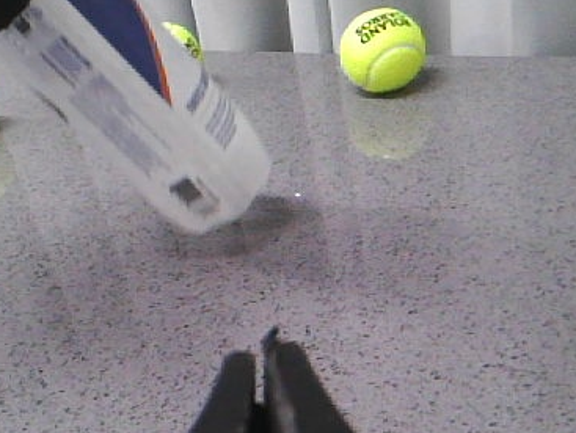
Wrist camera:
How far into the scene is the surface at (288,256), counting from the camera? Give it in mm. ~446 millimeters.
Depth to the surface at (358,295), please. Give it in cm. ~40.5 centimeters.
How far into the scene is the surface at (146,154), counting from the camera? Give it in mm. ~395 millimeters.
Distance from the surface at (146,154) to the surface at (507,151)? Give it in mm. ~252 millimeters.
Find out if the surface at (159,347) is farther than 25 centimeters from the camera Yep.
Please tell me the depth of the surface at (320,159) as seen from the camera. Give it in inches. ~21.7 inches.
